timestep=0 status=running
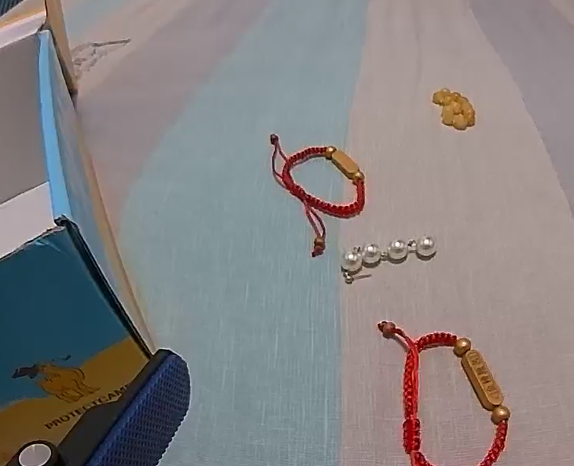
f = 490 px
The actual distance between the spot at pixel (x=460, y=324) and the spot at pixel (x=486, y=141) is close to 17.2 centimetres.
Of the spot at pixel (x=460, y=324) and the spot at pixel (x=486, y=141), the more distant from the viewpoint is the spot at pixel (x=486, y=141).
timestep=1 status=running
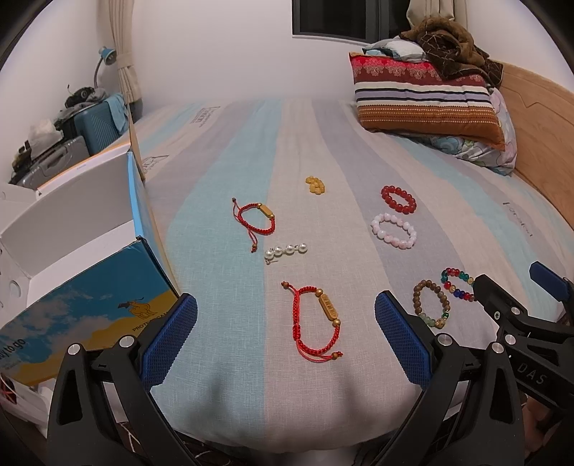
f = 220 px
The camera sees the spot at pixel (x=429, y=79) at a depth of 59.2 centimetres.
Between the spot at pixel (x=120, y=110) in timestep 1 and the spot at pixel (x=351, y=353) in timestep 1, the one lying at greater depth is the spot at pixel (x=120, y=110) in timestep 1.
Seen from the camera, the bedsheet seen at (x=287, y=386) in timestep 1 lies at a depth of 15.9 centimetres.
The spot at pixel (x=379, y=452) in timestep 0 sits 18.8 centimetres from the camera.
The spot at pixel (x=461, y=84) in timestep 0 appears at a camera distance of 41.3 centimetres.
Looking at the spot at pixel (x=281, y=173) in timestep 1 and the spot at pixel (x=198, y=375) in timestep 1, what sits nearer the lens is the spot at pixel (x=198, y=375) in timestep 1.
